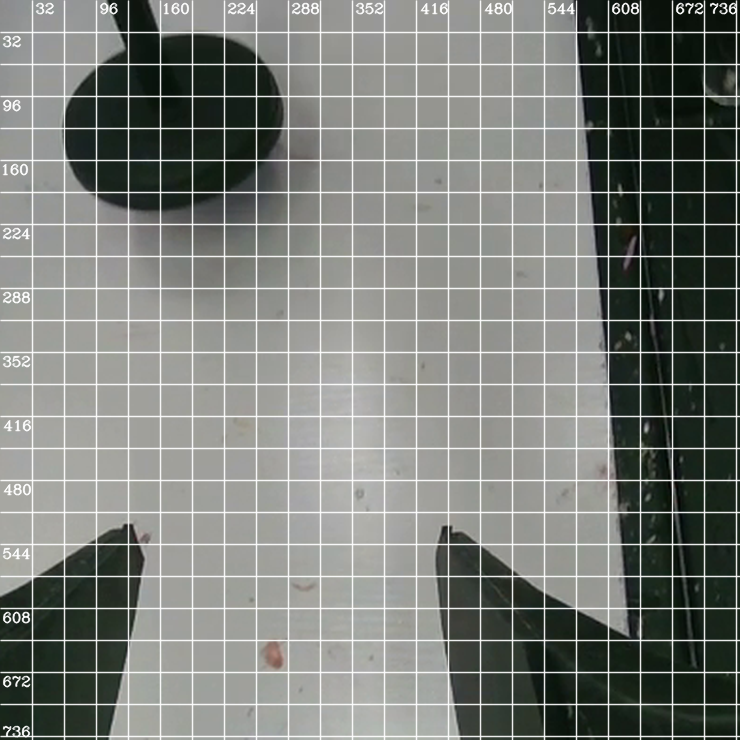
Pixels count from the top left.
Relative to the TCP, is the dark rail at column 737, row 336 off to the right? yes
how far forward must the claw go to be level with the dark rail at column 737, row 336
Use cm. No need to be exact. 18 centimeters
